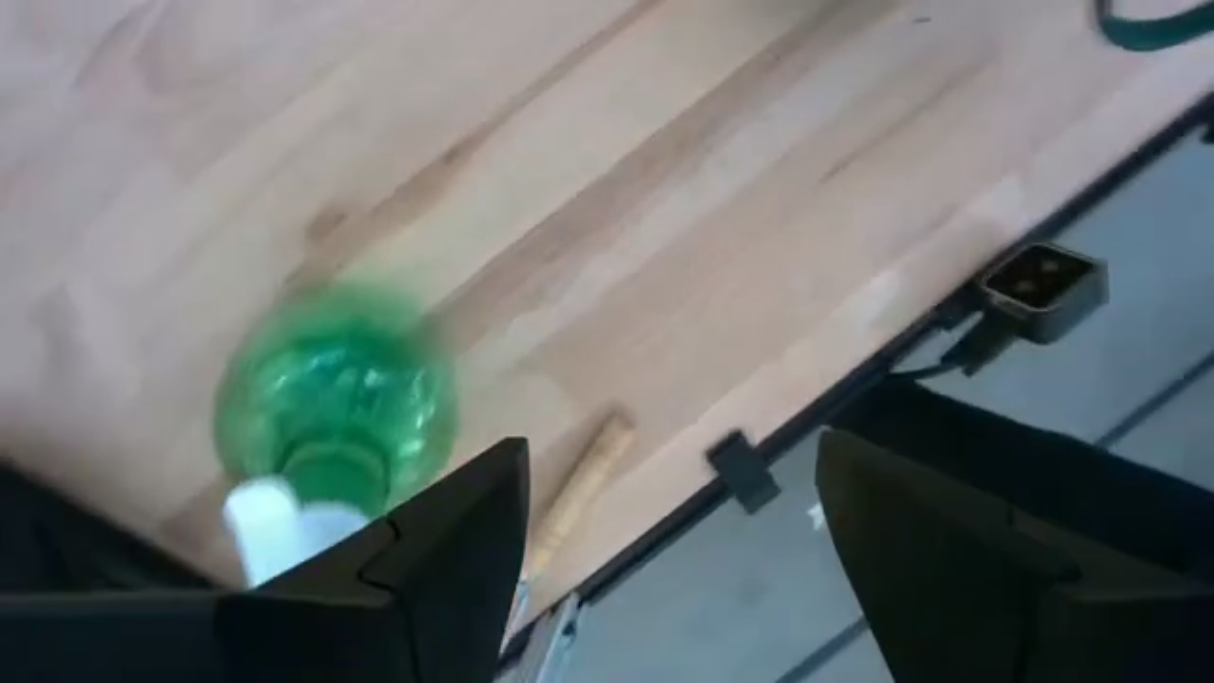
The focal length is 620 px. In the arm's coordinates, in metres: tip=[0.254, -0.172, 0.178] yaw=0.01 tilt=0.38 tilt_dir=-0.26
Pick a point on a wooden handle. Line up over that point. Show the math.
Wooden handle: at (613, 439)
Going straight down, the gripper lands at: (479, 216)
Gap right in the picture ≈ 0.060 m
Gap up in the picture ≈ -0.127 m
Picture right, in the arm's axes = (cos(yaw), sin(yaw)) = (cos(0.01), sin(0.01)) = (1.000, 0.010)
Picture up, in the arm's axes = (-sin(yaw), cos(yaw)) = (-0.010, 1.000)
Move = gap right × picture right + gap up × picture up = 0.060 × (1.000, 0.010) + (-0.127) × (-0.010, 1.000) = (0.061, -0.126) m
Goal = tip + move = (0.254, -0.172) + (0.061, -0.126) = (0.315, -0.298) m
Distance to move = √(0.061² + (-0.126)²) = 0.140 m
Lined up before the move (within 0.02 m)? 0.140 ≥ 0.02, so no
